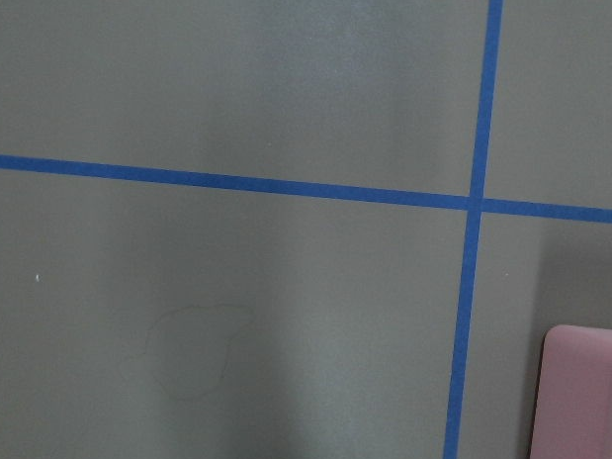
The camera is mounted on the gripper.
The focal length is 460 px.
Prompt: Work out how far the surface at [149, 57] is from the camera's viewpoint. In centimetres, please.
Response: 33.0cm

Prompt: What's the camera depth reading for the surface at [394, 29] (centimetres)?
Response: 32.6cm

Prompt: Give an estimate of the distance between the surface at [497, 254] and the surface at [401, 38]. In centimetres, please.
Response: 17.0cm

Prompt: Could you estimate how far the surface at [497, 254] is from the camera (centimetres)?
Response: 32.9cm

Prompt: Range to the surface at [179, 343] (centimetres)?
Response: 33.5cm

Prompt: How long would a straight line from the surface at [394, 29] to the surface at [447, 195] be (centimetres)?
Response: 12.5cm

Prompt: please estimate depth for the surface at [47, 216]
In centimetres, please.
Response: 33.4cm

